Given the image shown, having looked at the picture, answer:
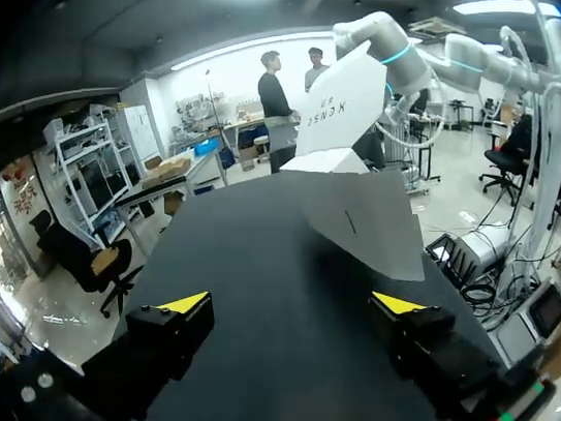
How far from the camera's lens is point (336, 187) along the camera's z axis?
22.2cm

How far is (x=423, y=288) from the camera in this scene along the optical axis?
29.9 cm

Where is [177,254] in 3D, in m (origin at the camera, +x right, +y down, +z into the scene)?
(-0.297, 0.124, 0.564)

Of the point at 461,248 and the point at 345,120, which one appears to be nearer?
the point at 345,120

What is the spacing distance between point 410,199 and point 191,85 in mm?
4765

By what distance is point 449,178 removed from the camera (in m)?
2.019

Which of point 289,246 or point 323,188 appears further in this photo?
point 289,246

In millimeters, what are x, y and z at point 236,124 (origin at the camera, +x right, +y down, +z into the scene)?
(-931, -1789, 4225)

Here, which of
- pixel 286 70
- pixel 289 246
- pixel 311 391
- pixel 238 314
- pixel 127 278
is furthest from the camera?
pixel 286 70

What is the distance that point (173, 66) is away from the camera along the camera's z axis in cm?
344.7

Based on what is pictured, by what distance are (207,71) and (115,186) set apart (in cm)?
235.8

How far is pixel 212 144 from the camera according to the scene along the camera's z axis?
2.095 metres

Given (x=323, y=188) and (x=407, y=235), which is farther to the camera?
(x=323, y=188)

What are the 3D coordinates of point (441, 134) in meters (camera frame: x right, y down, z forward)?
(3.439, -1.693, 3.544)

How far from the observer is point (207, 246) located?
22.38 inches

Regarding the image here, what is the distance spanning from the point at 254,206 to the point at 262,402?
0.573 metres

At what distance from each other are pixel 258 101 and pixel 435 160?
3.740m

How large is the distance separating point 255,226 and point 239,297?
0.810 ft

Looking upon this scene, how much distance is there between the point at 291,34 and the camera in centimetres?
346.8

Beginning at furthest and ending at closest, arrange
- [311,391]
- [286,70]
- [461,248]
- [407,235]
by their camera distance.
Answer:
1. [286,70]
2. [461,248]
3. [311,391]
4. [407,235]

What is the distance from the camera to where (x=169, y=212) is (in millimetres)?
2087

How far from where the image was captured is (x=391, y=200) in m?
0.168

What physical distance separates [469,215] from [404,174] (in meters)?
0.750
